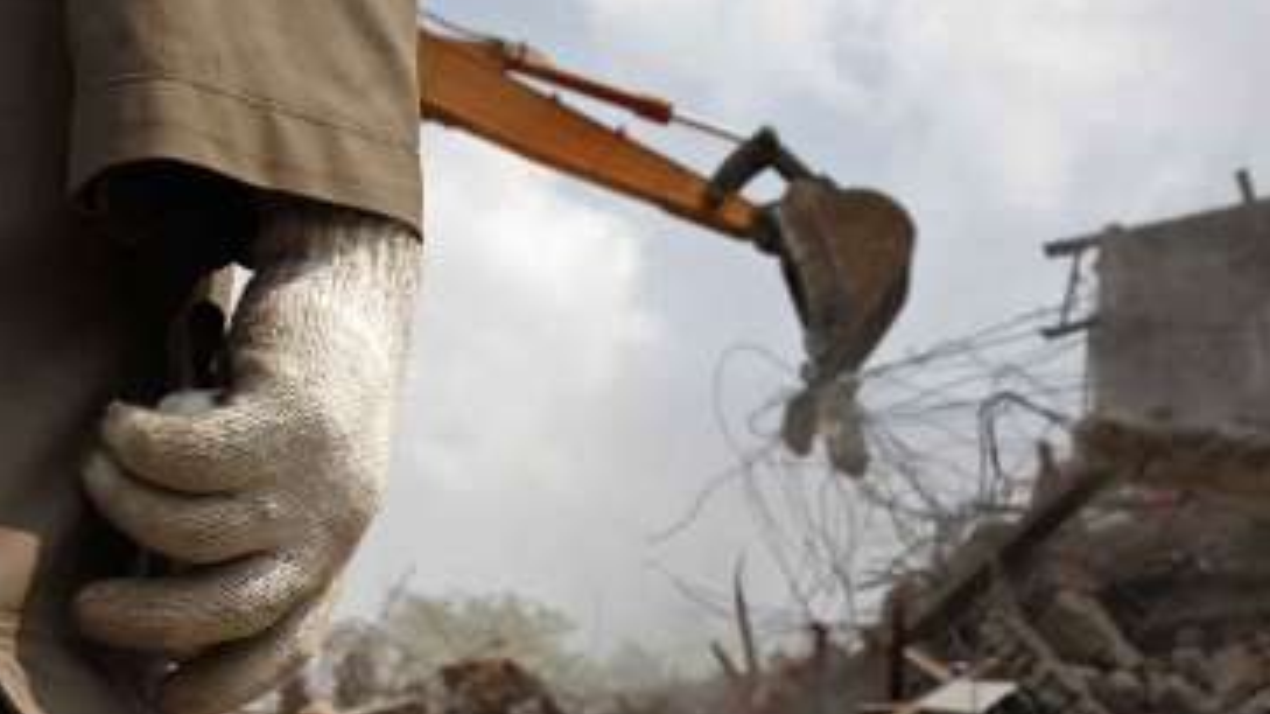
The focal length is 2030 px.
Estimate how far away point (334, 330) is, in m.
0.742
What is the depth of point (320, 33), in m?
0.762
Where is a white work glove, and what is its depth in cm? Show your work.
Pixel: (260, 463)
Edges: (162, 708), (365, 215)
Size in the image = sqrt((365 - 162)^2 + (708 - 215)^2) = 533 px
Physical size ≈ 19.2 cm
Distance = focal length * physical size / size in the image = 2030 * 19.2 / 533 = 73.1 cm
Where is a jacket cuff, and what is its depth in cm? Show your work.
Pixel: (243, 145)
Edges: (75, 113), (418, 176)
Size in the image = sqrt((418 - 75)^2 + (176 - 113)^2) = 349 px
Physical size ≈ 12.5 cm
Distance = focal length * physical size / size in the image = 2030 * 12.5 / 349 = 72.7 cm
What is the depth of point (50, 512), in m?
0.712
